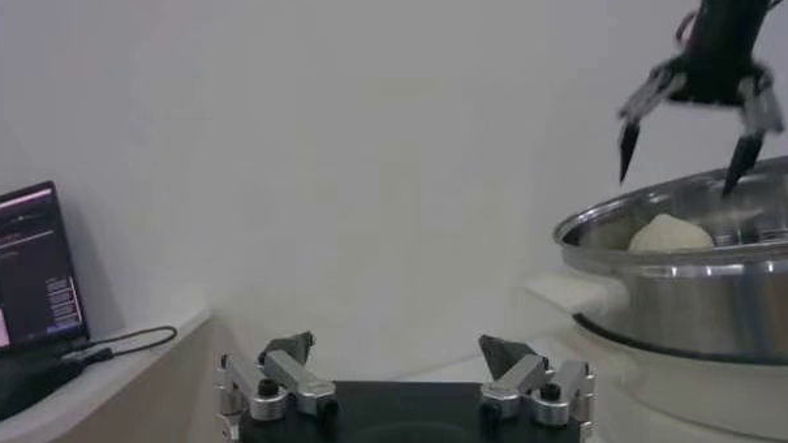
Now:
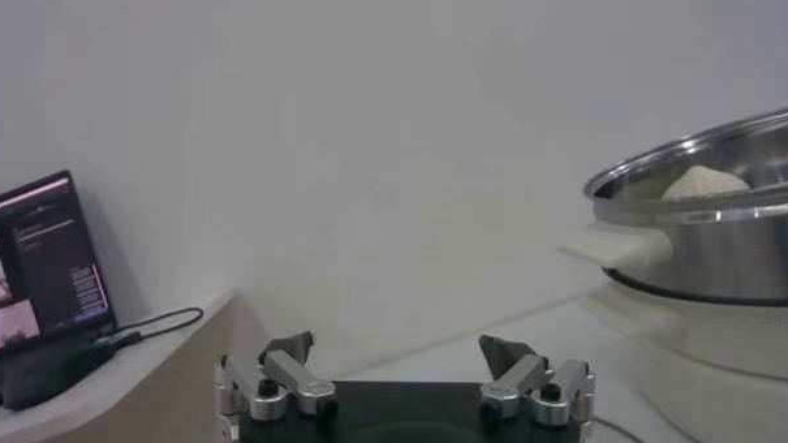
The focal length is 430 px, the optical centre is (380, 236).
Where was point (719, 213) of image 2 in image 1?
[675, 268]
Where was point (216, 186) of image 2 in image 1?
[201, 205]
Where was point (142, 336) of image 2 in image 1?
[113, 353]
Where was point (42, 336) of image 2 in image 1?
[11, 347]
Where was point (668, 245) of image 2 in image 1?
[626, 295]
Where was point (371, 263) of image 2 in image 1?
[351, 290]
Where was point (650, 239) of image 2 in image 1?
[609, 288]
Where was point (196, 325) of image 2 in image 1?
[169, 344]
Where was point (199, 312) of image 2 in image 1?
[173, 331]
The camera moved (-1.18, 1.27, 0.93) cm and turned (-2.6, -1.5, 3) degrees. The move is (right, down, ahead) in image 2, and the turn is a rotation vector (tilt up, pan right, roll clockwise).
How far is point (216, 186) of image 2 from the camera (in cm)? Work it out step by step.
In image 1: (201, 205)
Lens distortion: small
With the camera's turn undone = (201, 205) rotated by (2.6, 1.5, -3) degrees = (212, 195)
Disparity in y = 195 - 186 = 9 px, too small to triangulate
Depth by eye ≈ 68.3 cm
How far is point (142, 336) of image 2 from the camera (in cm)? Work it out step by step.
In image 1: (113, 353)
Lens distortion: small
With the camera's turn undone = (113, 353) rotated by (2.6, 1.5, -3) degrees = (137, 344)
Disparity in y = 344 - 336 = 8 px, too small to triangulate
Depth by eye ≈ 53.1 cm
